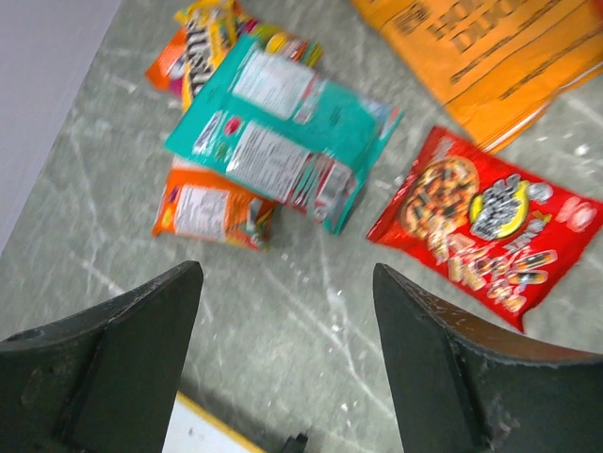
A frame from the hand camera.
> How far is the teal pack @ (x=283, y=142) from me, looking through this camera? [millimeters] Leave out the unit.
322
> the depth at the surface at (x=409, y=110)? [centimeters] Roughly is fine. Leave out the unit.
34
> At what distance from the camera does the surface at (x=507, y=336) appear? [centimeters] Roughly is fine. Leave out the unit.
8
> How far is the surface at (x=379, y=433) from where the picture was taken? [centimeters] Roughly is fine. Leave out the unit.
31
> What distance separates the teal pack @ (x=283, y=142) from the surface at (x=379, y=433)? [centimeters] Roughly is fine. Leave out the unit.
26
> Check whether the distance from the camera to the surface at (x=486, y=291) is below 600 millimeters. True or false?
True.
